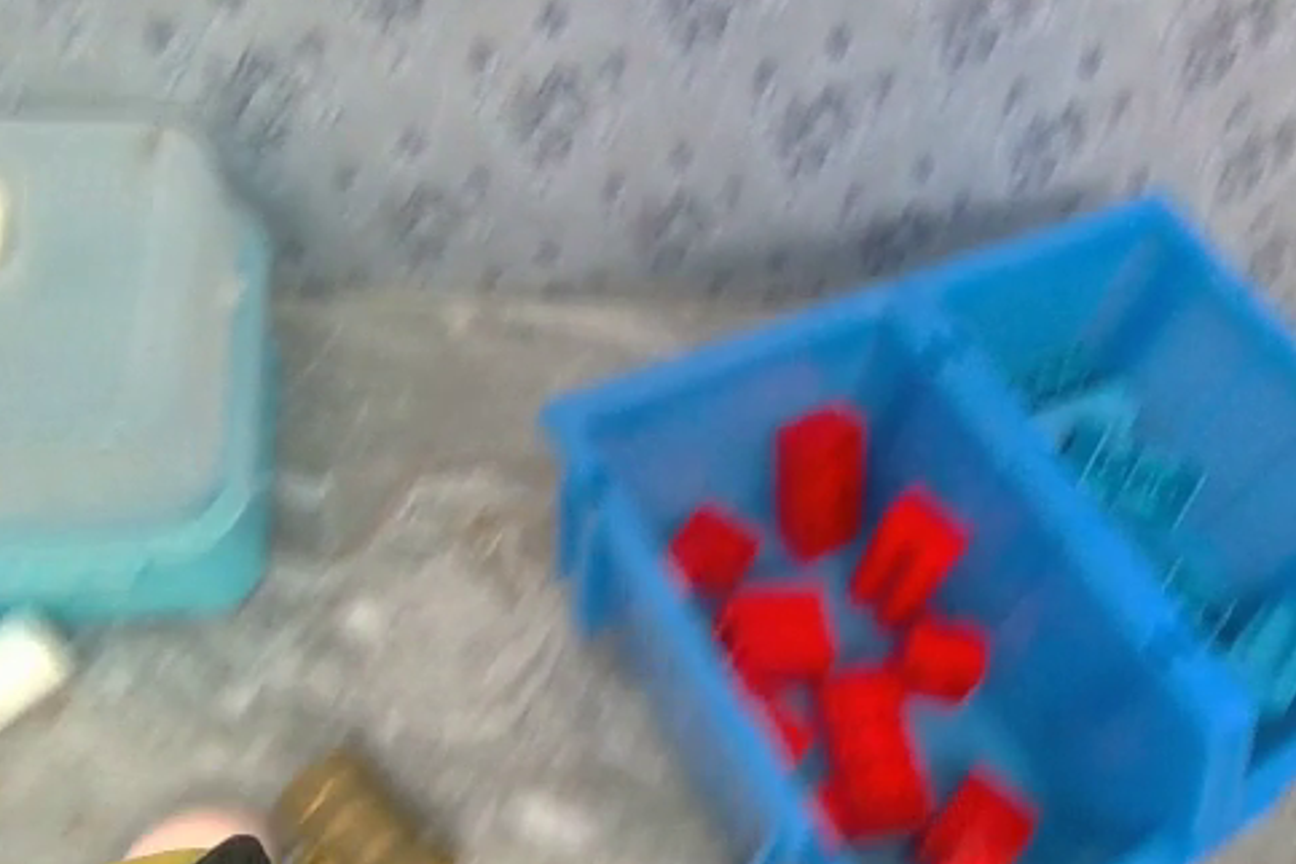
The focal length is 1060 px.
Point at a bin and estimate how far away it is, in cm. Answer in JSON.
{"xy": [725, 366], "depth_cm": 37.8}
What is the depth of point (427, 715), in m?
0.407
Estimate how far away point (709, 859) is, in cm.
39.9
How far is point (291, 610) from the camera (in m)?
0.418
